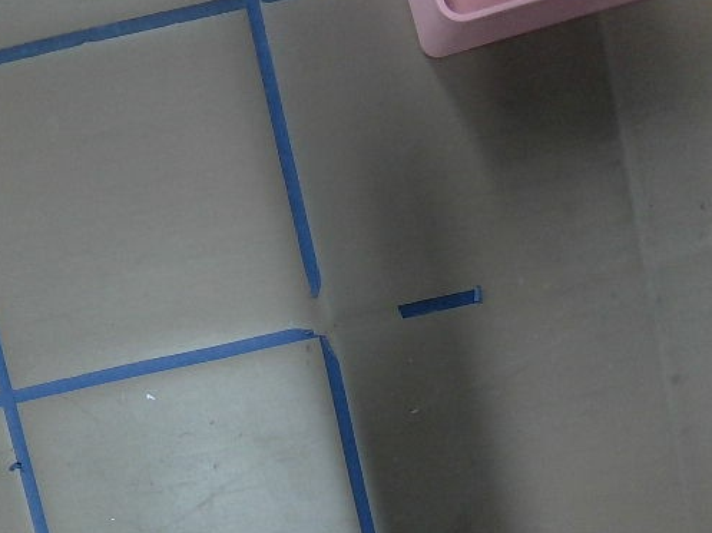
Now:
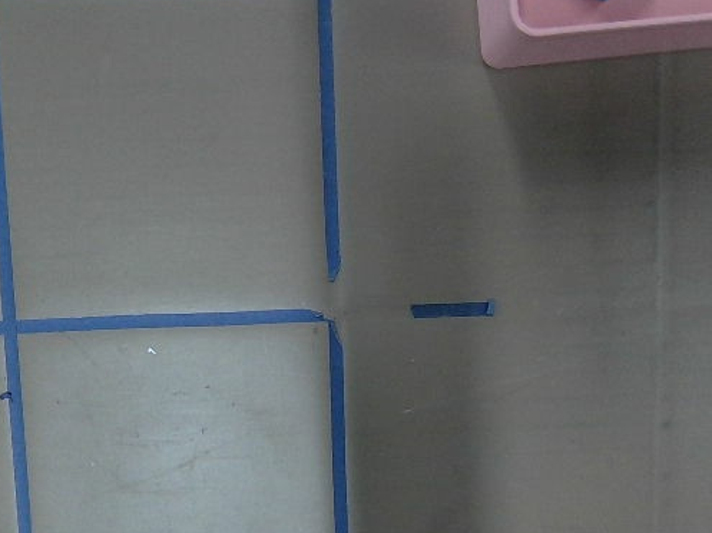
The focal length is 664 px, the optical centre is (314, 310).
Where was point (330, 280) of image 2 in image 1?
[313, 295]
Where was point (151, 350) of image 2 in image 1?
[149, 396]
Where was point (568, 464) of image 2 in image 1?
[584, 436]
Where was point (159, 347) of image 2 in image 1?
[157, 392]
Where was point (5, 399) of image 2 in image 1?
[15, 469]
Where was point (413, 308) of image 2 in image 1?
[400, 309]
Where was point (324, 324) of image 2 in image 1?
[316, 340]
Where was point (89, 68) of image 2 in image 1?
[40, 131]
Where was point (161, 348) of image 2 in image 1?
[159, 393]
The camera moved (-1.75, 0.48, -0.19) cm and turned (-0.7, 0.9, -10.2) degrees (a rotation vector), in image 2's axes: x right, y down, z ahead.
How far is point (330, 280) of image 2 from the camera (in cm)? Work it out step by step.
In image 1: (313, 295)
Lens distortion: small
Without the rotation = (313, 295) rotated by (0.7, -0.9, 10.2) degrees = (306, 286)
Shift in x = 306 − 330 = -24 px
Pixels from centre = 306 − 314 = -8 px
Depth = (focal length × move right − pixels from centre × move ahead) / shift = (664 × (-1.75) − (-8) × (-0.19)) / (-24) = (-1162 − 1.52) / (-24) = -1163.52 / (-24) = 48.5 cm
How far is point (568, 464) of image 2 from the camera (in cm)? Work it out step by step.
In image 1: (584, 436)
Lens distortion: small
Without the rotation = (584, 436) rotated by (0.7, -0.9, 10.2) degrees = (546, 471)
Shift in x = 546 − 568 = -22 px
Pixels from centre = 546 − 314 = 232 px
Depth = (focal length × move right − pixels from centre × move ahead) / shift = (664 × (-1.75) − 232 × (-0.19)) / (-22) = (-1162 − (-44.08)) / (-22) = -1117.92 / (-22) = 50.8 cm
